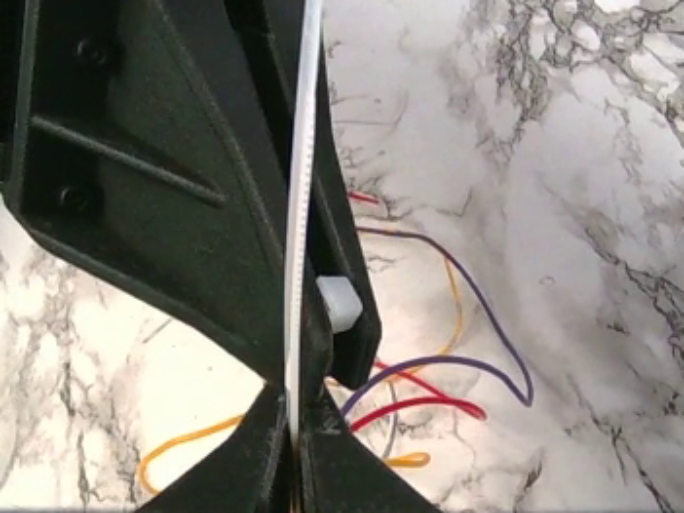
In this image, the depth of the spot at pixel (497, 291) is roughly 11.6 in.
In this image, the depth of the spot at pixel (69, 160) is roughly 6.0 in.
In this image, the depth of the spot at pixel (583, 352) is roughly 10.6 in.
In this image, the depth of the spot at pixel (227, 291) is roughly 5.2 in.
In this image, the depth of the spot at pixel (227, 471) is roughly 3.7 in.
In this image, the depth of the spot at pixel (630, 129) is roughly 13.0 in.
